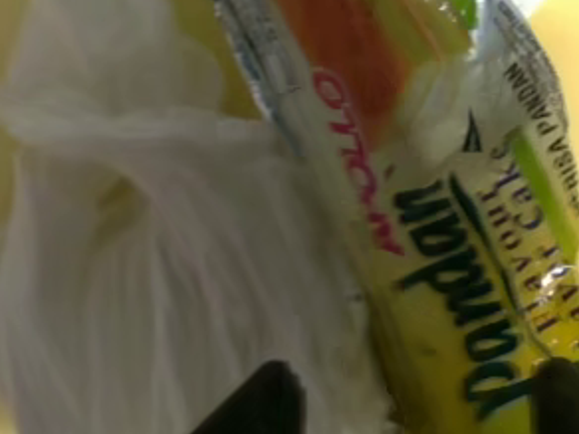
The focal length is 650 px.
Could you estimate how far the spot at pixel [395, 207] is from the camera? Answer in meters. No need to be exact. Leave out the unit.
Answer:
0.09
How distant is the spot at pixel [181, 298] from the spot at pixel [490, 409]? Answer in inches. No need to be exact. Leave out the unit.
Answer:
2
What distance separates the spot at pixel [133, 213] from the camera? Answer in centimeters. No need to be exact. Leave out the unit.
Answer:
11
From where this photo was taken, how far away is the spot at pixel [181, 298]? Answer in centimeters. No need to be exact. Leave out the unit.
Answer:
11
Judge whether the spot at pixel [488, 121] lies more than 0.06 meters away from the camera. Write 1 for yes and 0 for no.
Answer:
1
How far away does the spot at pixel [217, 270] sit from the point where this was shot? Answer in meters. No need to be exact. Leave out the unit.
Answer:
0.11
